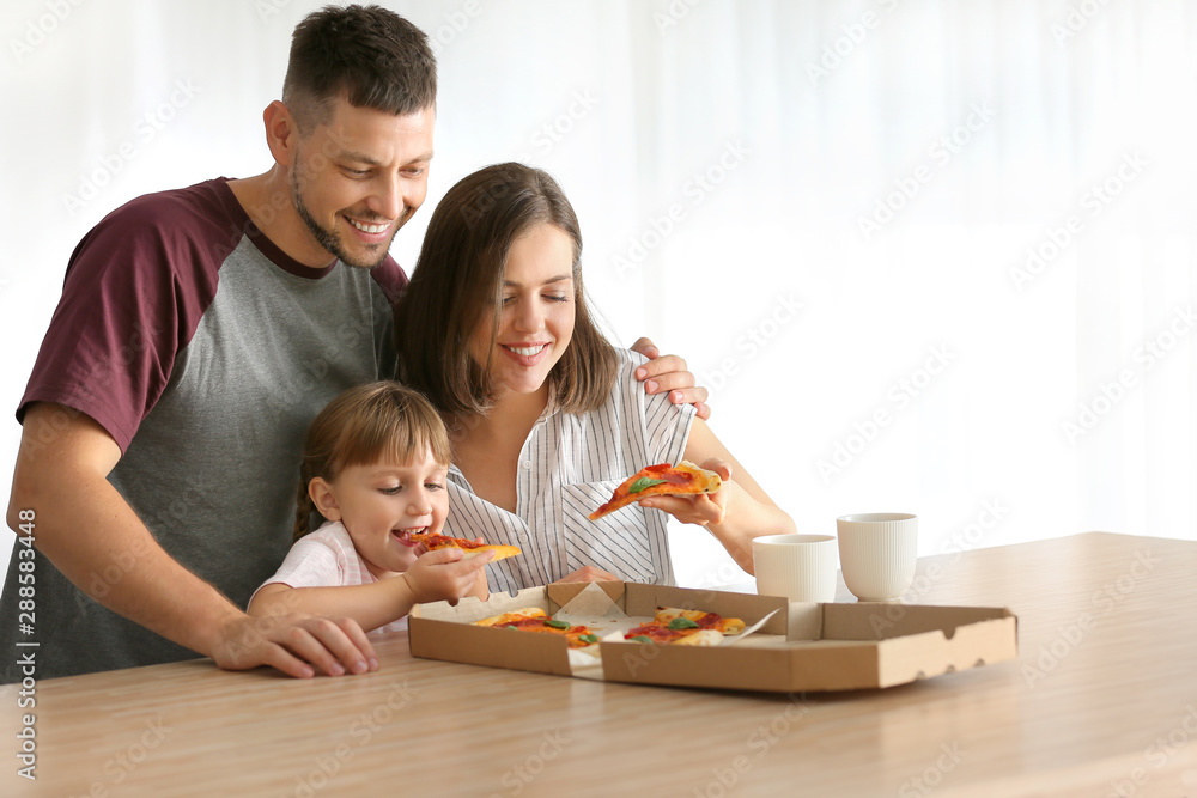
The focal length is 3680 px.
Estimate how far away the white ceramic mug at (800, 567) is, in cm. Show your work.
Edge pixels: (753, 567), (837, 567)
True size: about 9.5 cm
Apparent size = 837 - 753 = 84 px
Depth = focal length * true size / apparent size = 3680 * 9.5 / 84 = 416.2 cm
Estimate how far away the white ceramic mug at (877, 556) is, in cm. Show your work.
Edge pixels: (877, 513), (877, 601)
True size: about 10.2 cm
Apparent size = 601 - 513 = 88 px
Depth = focal length * true size / apparent size = 3680 * 10.2 / 88 = 426.5 cm
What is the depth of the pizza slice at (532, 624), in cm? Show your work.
Edge pixels: (487, 618), (595, 644)
True size: about 12.6 cm
Apparent size = sqrt((595 - 487)^2 + (644 - 618)^2) = 111 px
Depth = focal length * true size / apparent size = 3680 * 12.6 / 111 = 417.7 cm
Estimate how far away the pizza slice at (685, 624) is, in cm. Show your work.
Edge pixels: (629, 629), (739, 633)
True size: about 12.2 cm
Apparent size = sqrt((739 - 629)^2 + (633 - 629)^2) = 110 px
Depth = focal length * true size / apparent size = 3680 * 12.2 / 110 = 408.1 cm
